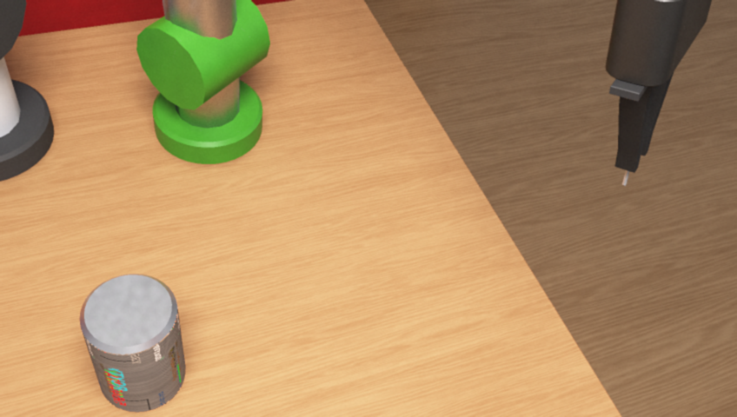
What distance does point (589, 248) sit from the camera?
163.1cm

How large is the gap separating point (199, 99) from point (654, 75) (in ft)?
1.511

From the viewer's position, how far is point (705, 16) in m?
0.509

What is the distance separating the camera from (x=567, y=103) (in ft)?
6.321

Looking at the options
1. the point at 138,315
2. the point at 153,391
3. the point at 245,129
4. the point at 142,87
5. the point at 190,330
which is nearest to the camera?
the point at 138,315

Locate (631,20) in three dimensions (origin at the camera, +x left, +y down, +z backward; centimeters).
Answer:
(-15.4, -11.0, -44.6)

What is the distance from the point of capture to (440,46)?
2.014 m

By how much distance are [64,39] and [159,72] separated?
0.250 m

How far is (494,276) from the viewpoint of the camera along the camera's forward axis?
797mm

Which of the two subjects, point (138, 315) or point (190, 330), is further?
point (190, 330)

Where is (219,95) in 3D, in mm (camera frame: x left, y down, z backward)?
(157, -120, -804)

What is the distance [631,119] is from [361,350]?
0.339 metres

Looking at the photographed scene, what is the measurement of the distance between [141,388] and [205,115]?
1.041 ft

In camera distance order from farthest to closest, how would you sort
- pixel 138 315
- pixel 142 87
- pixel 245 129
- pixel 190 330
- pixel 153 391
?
pixel 142 87 → pixel 245 129 → pixel 190 330 → pixel 153 391 → pixel 138 315

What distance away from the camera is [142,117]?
882mm

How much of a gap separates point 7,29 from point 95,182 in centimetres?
17.7

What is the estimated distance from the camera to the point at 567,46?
6.830 feet

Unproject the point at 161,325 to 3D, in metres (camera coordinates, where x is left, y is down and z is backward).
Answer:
(0.161, 0.091, -0.590)

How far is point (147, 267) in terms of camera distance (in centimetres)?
75.3

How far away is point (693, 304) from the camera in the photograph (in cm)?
156.8

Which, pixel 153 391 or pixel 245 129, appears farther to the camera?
pixel 245 129

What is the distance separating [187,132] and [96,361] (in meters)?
0.306
